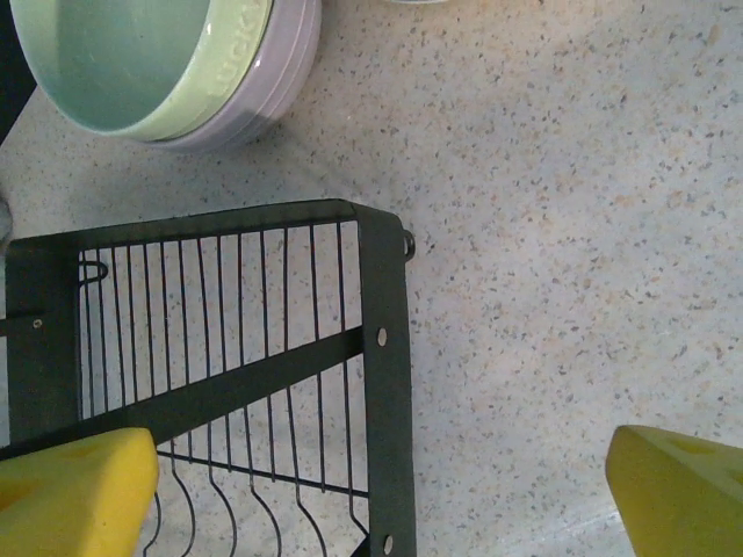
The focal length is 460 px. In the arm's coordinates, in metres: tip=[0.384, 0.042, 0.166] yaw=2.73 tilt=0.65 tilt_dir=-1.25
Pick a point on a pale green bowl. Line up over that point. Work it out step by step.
Pale green bowl: pixel (117, 59)
Going straight down, the gripper lands at: (516, 352)
Error right in the image ≈ -0.215 m
Error up in the image ≈ 0.170 m
Image right, in the arm's axes = (cos(yaw), sin(yaw)) = (cos(2.73), sin(2.73)) = (-0.916, 0.400)
Image up, in the arm's axes = (-sin(yaw), cos(yaw)) = (-0.400, -0.916)
Move = error right × image right + error up × image up = -0.215 × (-0.916, 0.400) + 0.170 × (-0.400, -0.916) = (0.129, -0.242) m
Target = tip + move = (0.384, 0.042) + (0.129, -0.242) = (0.513, -0.200) m
Distance to move = √(0.129² + (-0.242)²) = 0.274 m
Already lined up (within 0.02 m)? 0.274 ≥ 0.02, so no
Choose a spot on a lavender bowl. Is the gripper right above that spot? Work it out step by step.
Lavender bowl: pixel (285, 70)
Going straight down, the gripper lands at: (516, 352)
Error right in the image ≈ -0.101 m
Error up in the image ≈ 0.144 m
Image right, in the arm's axes = (cos(yaw), sin(yaw)) = (cos(2.73), sin(2.73)) = (-0.916, 0.400)
Image up, in the arm's axes = (-sin(yaw), cos(yaw)) = (-0.400, -0.916)
Move = error right × image right + error up × image up = -0.101 × (-0.916, 0.400) + 0.144 × (-0.400, -0.916) = (0.035, -0.172) m
Target = tip + move = (0.384, 0.042) + (0.035, -0.172) = (0.419, -0.130) m
Distance to move = √(0.035² + (-0.172)²) = 0.176 m
Lined up (within 0.02 m)? 0.176 ≥ 0.02, so no
